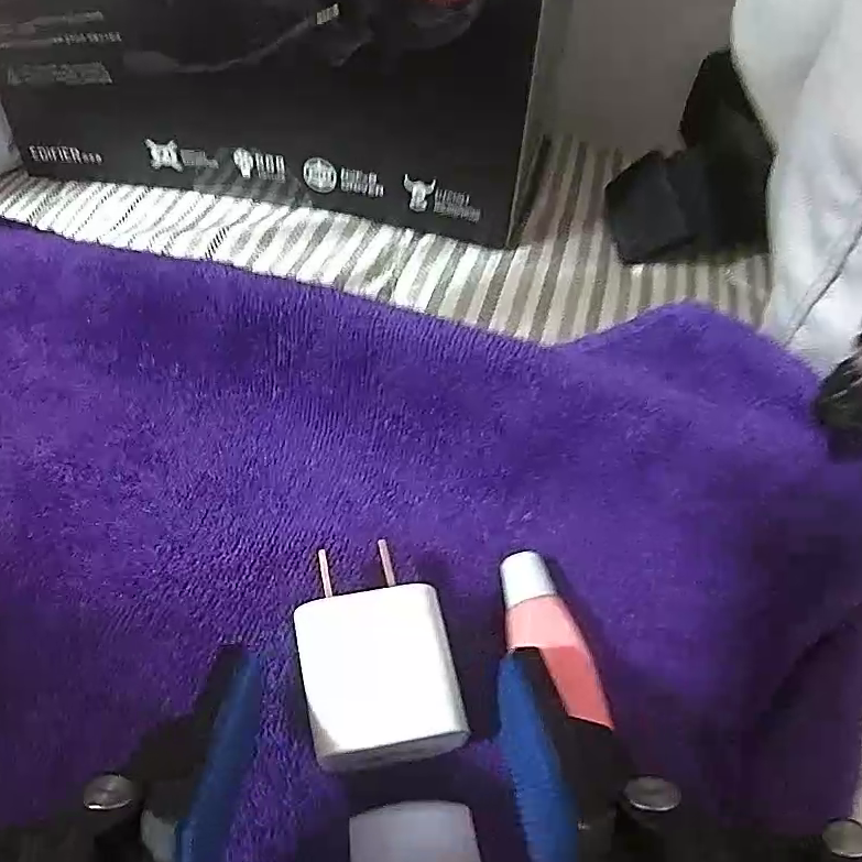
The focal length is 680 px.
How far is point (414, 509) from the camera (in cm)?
15.5
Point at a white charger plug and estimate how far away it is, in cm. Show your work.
Position in the image: (374, 648)
Endpoints: (300, 667), (447, 640)
Size in pixels = sqrt((447 - 300)^2 + (667 - 640)^2) = 149 px
Real size: about 2.6 cm
Distance from the camera = focal length * real size / size in pixels = 680 * 2.6 / 149 = 11.9 cm
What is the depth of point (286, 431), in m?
0.164
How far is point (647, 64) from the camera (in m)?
0.212
